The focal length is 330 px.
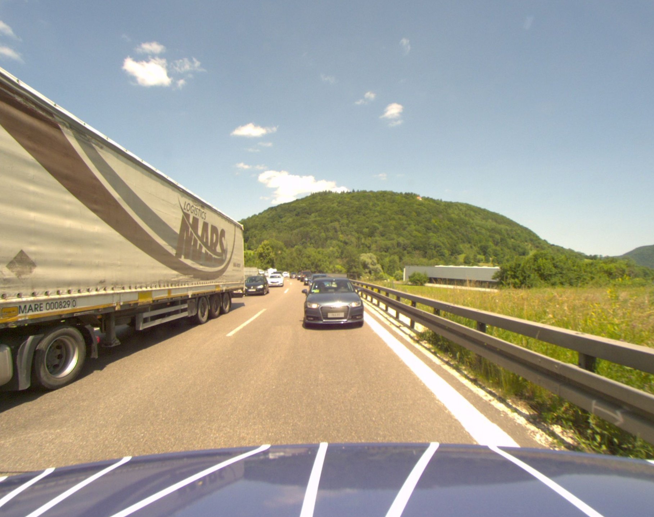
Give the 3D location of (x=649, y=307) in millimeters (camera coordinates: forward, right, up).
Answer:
(13030, 12726, -1970)

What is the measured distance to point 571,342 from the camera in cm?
437

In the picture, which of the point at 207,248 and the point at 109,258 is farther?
the point at 207,248

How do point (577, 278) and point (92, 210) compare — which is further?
point (577, 278)

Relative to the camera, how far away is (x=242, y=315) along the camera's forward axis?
43.7 ft

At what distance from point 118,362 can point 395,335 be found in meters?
6.41

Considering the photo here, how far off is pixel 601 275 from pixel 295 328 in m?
79.5

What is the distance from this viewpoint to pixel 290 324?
10.6m

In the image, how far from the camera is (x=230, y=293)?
13.5 metres

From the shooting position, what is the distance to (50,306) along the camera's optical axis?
4453mm

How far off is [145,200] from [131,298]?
2.16m

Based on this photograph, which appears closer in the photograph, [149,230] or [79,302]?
[79,302]

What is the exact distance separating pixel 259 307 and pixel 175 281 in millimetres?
7976

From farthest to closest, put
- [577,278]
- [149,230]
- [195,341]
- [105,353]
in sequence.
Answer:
[577,278] → [195,341] → [149,230] → [105,353]

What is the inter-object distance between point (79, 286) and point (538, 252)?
77735 mm

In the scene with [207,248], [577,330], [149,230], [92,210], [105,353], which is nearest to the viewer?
[577,330]

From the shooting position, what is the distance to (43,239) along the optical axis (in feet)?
14.5

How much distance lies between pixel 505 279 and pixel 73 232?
65235 mm

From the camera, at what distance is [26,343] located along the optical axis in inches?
164

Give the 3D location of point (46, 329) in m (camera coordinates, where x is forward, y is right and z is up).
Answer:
(4.35, -3.82, -0.97)

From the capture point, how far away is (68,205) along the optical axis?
16.2 feet

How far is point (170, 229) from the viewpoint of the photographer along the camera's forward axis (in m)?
8.28

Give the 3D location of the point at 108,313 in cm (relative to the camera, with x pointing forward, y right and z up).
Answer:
(570, -389, -98)
